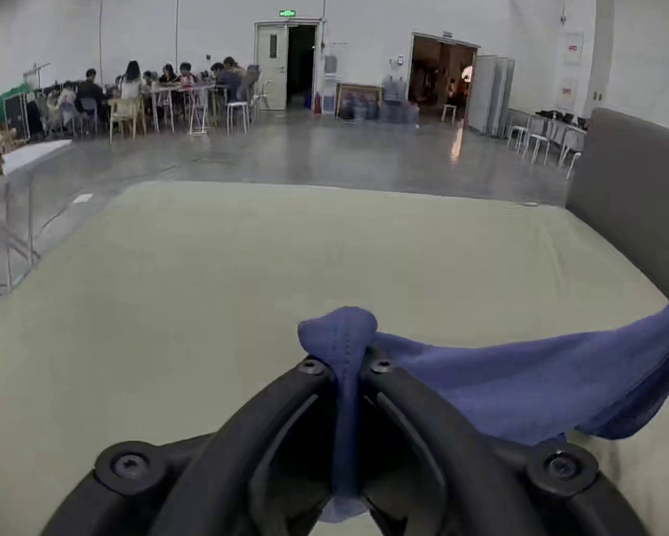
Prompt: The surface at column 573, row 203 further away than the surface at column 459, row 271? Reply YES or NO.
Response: YES

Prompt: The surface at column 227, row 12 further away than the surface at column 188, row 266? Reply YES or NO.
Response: YES

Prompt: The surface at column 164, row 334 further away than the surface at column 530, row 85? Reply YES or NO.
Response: NO

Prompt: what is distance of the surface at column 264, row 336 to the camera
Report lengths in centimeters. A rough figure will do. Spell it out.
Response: fifty-two centimetres

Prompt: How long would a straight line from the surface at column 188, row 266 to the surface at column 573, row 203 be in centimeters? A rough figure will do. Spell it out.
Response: one hundred fifty-two centimetres

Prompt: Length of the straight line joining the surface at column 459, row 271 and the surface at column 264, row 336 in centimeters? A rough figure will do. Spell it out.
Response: forty-nine centimetres

